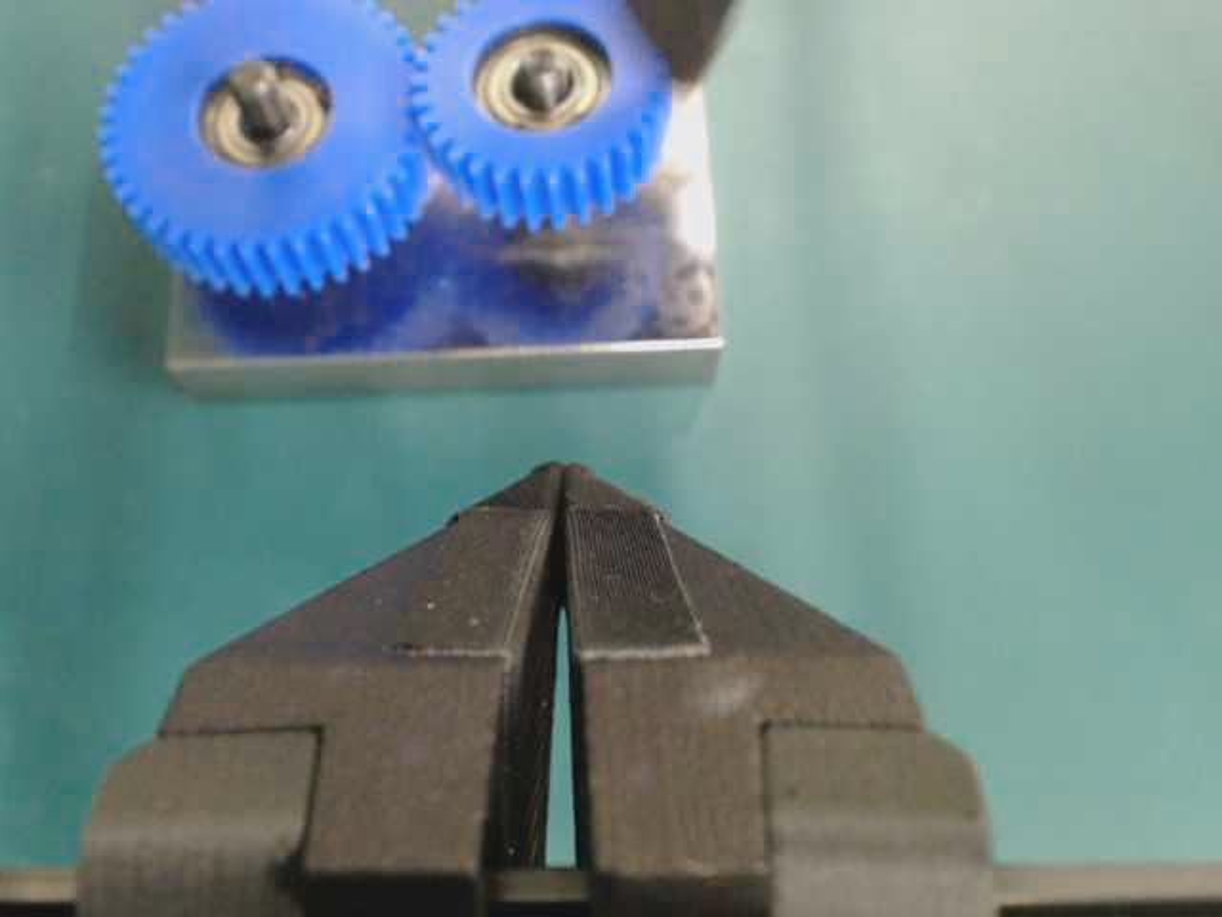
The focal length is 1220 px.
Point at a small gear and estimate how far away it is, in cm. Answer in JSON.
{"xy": [264, 161], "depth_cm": 28.6}
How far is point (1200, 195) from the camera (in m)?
0.34
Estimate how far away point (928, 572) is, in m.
0.31
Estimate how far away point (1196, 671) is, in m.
0.30
